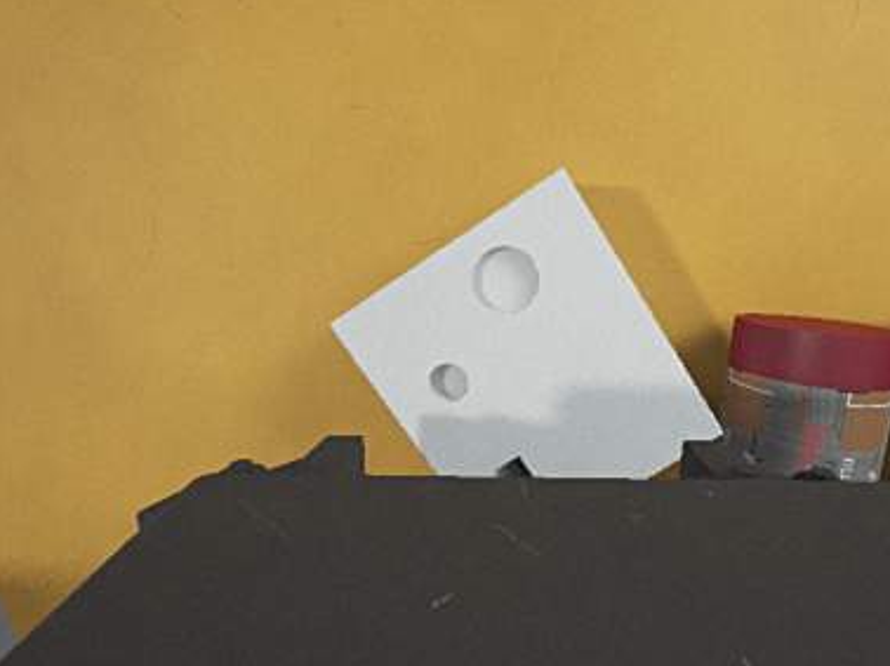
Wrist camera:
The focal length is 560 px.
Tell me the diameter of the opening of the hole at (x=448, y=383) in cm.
1.2 cm

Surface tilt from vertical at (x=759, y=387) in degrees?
29°

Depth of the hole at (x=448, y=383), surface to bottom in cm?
0.5 cm

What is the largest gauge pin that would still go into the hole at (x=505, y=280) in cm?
1.9 cm

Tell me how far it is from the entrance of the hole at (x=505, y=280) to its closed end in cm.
0.4 cm

